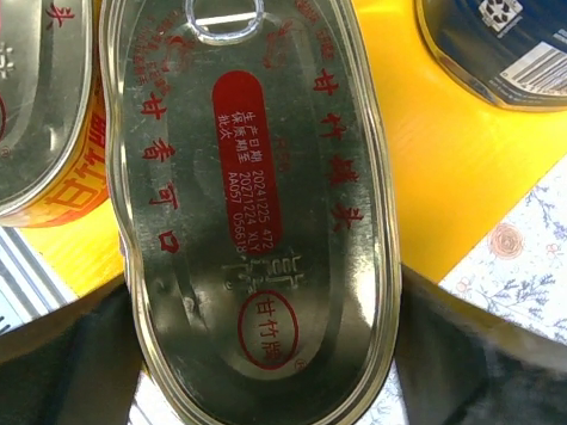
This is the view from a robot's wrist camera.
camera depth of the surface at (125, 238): 105 millimetres
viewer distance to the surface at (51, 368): 69 millimetres
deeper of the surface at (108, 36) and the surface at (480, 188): the surface at (480, 188)
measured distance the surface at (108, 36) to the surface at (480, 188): 129 millimetres
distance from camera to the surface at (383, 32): 169 millimetres
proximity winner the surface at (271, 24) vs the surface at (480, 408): the surface at (480, 408)
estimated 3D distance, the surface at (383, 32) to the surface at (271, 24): 74 millimetres
